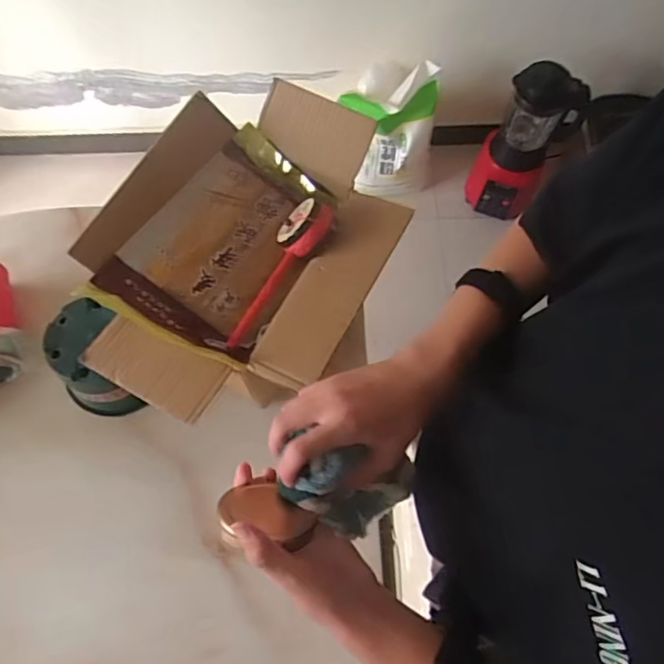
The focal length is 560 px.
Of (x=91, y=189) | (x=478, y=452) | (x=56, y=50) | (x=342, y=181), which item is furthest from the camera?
(x=91, y=189)

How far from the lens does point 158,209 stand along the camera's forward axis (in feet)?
2.089

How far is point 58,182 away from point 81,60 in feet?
1.396

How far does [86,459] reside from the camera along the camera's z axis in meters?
0.721

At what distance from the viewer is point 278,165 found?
691 millimetres

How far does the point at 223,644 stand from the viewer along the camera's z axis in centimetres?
65.1

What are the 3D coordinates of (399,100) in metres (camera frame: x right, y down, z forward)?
(0.181, -0.619, 1.501)

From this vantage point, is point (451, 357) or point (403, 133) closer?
point (451, 357)

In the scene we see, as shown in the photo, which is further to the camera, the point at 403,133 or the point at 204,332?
the point at 403,133

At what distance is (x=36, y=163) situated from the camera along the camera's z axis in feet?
6.069

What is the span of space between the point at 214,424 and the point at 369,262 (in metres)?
0.298

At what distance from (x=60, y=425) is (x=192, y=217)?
1.088 feet

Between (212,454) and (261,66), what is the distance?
4.232ft

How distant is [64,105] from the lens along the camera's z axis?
66.29 inches

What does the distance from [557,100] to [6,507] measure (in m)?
1.464

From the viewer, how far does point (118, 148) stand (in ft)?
6.062

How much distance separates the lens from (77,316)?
26.94 inches

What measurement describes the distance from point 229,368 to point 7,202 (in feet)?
5.254

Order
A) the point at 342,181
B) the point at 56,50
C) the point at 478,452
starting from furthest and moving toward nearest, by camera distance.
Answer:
the point at 56,50 > the point at 342,181 > the point at 478,452

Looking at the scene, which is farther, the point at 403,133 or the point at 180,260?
the point at 403,133

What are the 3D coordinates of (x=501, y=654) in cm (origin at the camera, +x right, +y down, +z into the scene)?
(12.2, 23.1, 40.2)

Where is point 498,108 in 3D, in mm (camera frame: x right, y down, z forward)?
(535, -720, 1806)

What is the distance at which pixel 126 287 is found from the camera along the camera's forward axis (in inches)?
23.48
